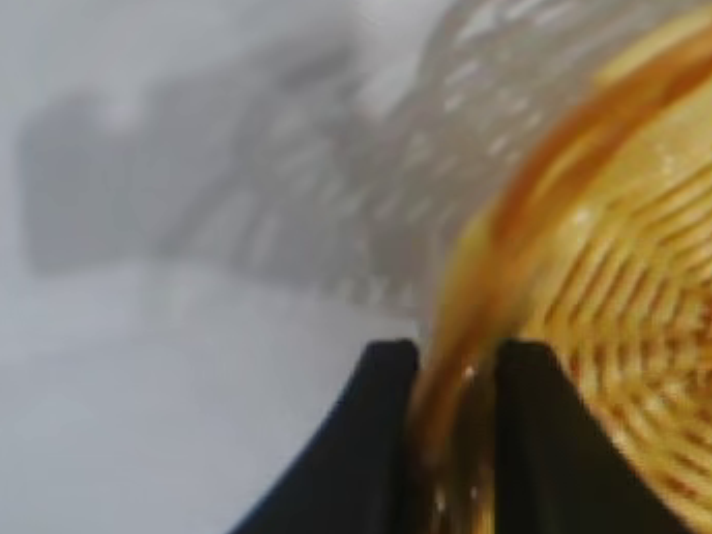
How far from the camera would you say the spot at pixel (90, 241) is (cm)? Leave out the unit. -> 14.4
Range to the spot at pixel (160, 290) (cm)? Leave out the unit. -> 14.7
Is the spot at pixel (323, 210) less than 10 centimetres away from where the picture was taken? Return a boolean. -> false
